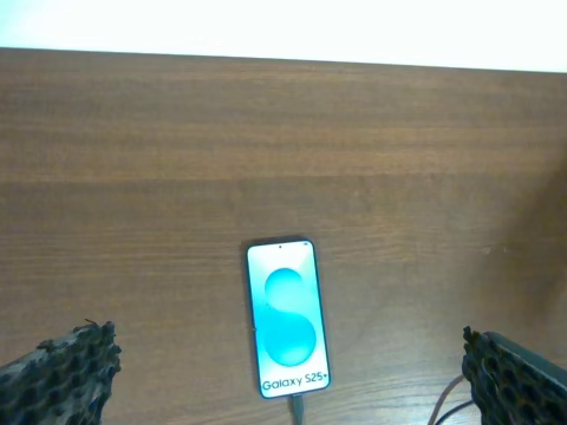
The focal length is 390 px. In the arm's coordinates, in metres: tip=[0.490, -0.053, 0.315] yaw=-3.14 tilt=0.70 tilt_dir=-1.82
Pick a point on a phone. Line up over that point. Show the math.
Phone: at (282, 275)
Where the gripper would land: (234, 308)
Error right in the image ≈ 0.049 m
Error up in the image ≈ 0.034 m
Image right, in the arm's axes = (cos(yaw), sin(yaw)) = (cos(-3.14), sin(-3.14)) = (-1.000, -0.002)
Image up, in the arm's axes = (-sin(yaw), cos(yaw)) = (0.002, -1.000)
Move = error right × image right + error up × image up = 0.049 × (-1.000, -0.002) + 0.034 × (0.002, -1.000) = (-0.049, -0.034) m
Target = tip + move = (0.490, -0.053) + (-0.049, -0.034) = (0.441, -0.087) m
Distance to move = √((-0.049)² + (-0.034)²) = 0.060 m
Lined up before moving (within 0.02 m)? 0.060 ≥ 0.02, so no
